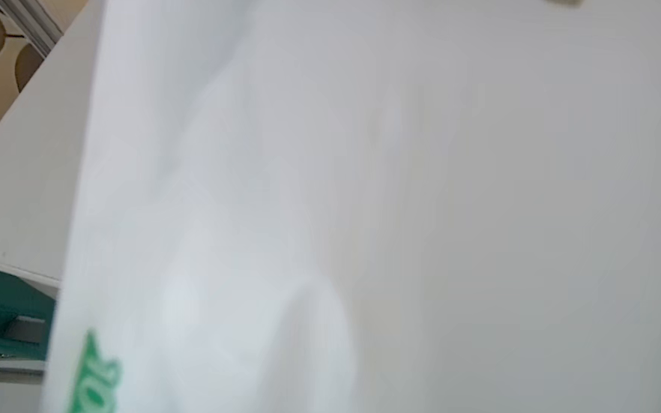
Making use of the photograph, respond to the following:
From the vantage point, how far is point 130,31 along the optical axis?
2.31 inches

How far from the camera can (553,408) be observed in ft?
0.22

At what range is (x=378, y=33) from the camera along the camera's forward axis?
0.180 feet

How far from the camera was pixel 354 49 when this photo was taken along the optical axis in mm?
55

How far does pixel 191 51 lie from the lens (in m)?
0.06

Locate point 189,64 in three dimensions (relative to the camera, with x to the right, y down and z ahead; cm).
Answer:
(-1.7, -1.6, 5.8)

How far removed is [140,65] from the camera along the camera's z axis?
59 millimetres

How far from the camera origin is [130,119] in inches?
2.40

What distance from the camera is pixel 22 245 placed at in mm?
241

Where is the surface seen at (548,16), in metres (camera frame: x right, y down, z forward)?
(0.024, -0.020, 0.054)

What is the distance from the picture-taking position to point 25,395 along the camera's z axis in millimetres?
594

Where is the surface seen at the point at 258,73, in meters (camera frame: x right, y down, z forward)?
(-0.008, -0.015, 0.057)
